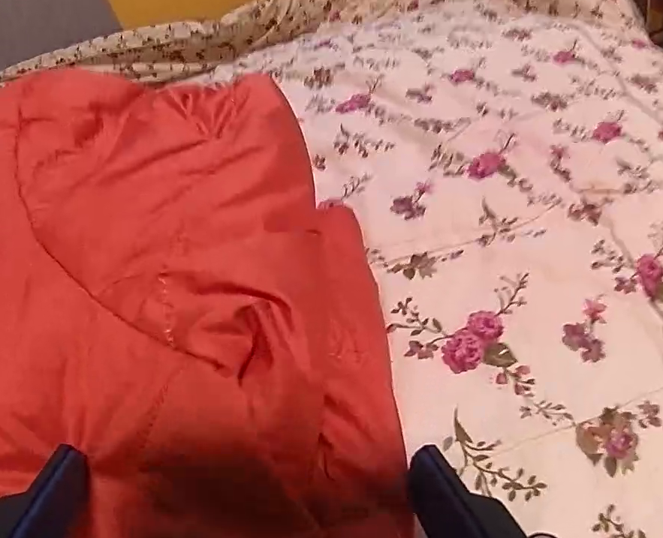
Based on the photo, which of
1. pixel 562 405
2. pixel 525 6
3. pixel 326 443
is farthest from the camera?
pixel 525 6

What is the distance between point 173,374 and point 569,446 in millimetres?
137

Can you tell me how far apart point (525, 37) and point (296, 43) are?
1.185 ft

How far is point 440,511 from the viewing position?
92 mm

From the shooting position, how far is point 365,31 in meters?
0.578

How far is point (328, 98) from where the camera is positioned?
33.7cm

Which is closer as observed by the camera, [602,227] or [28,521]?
[28,521]

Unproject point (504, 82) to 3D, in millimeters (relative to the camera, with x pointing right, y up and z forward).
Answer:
(134, 141, 310)

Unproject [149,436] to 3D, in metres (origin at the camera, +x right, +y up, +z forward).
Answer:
(-0.047, -0.044, 0.109)

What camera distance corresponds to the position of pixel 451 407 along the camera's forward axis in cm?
16.3

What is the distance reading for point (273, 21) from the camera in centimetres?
78.7

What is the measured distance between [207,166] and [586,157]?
212 millimetres

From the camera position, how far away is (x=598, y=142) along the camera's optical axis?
24.4 centimetres

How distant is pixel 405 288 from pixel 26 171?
0.557ft

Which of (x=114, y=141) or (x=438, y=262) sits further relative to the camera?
(x=438, y=262)

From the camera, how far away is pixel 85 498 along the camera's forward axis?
0.310 ft

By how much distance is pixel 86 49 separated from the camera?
0.766 meters

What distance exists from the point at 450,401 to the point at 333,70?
292 millimetres

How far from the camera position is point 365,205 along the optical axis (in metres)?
0.248

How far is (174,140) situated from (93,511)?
0.139m

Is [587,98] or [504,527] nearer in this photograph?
[504,527]

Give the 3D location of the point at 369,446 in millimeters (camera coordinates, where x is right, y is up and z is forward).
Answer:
(12, -51, 128)

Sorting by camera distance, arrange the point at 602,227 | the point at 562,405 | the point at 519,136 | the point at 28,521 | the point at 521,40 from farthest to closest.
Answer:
the point at 521,40, the point at 519,136, the point at 602,227, the point at 562,405, the point at 28,521
